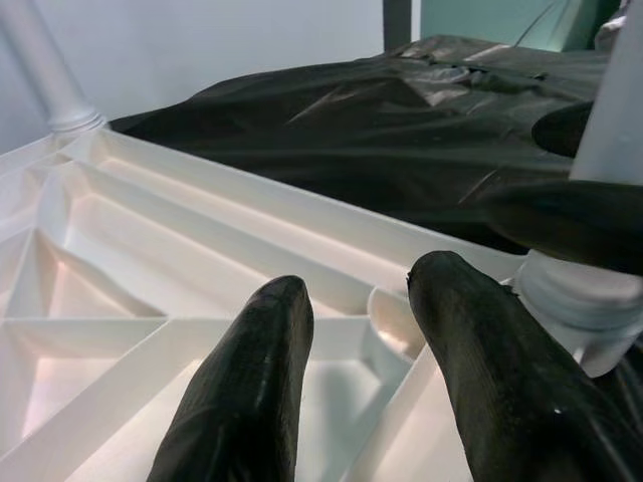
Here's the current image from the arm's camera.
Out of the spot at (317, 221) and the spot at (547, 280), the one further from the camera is the spot at (317, 221).
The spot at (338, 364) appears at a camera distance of 18 cm.
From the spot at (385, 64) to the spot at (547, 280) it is 45 cm.
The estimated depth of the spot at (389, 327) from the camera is 18 cm.
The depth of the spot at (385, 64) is 53 cm.
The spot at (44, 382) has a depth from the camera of 18 cm.
